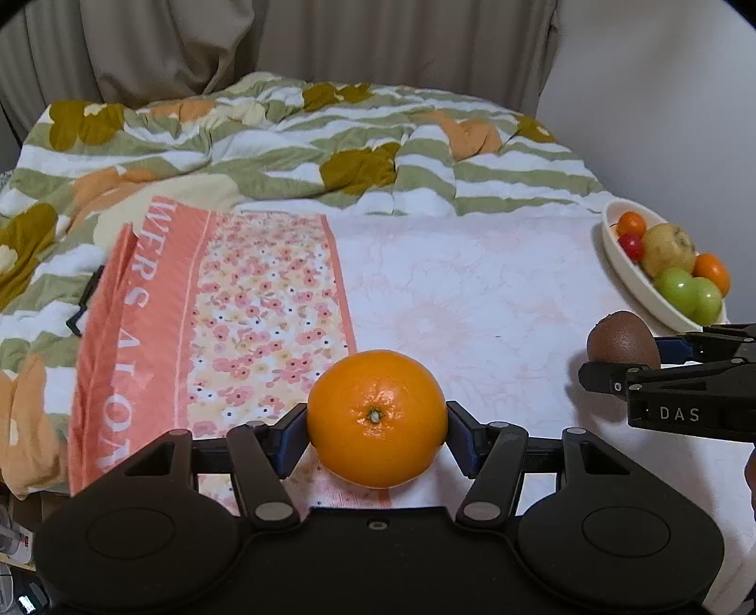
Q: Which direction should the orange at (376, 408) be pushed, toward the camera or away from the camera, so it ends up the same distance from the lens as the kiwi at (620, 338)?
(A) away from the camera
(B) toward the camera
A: A
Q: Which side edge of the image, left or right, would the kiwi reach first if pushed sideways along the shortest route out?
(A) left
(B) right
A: B
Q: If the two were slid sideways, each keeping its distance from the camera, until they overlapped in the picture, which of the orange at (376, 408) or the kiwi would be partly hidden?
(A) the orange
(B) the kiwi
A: B
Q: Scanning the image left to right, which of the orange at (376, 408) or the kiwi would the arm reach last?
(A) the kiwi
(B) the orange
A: A
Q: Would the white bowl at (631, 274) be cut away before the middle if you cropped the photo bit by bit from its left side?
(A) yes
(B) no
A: B
